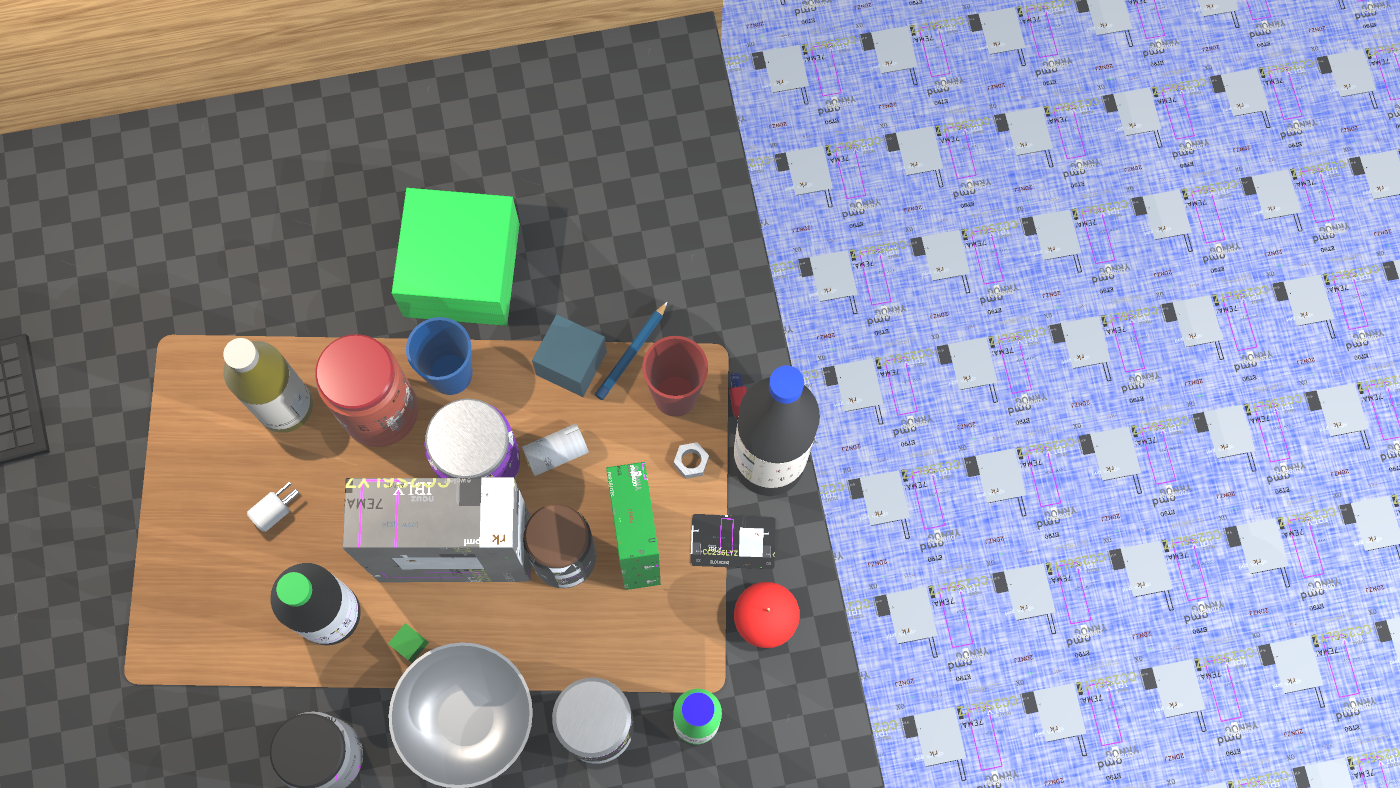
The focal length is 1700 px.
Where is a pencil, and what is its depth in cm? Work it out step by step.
Pixel: (630, 353)
Endpoints: (598, 397), (666, 302)
Size in pixels = sqrt((666 - 598)^2 + (397 - 302)^2) = 117 px
Actual size ≈ 12.5 cm
Distance = focal length * actual size / size in pixels = 1700 * 12.5 / 117 = 181.6 cm
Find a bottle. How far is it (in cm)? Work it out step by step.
Pixel: (775, 432)
Endpoints: (737, 422), (814, 438)
Size in pixels = sqrt((814 - 737)^2 + (438 - 422)^2) = 79 px
Actual size ≈ 7.2 cm
Distance = focal length * actual size / size in pixels = 1700 * 7.2 / 79 = 154.9 cm
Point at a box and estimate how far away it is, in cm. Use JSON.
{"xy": [634, 525], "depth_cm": 156.1}
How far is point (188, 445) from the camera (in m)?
1.763
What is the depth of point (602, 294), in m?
1.815
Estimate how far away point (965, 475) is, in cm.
245.2
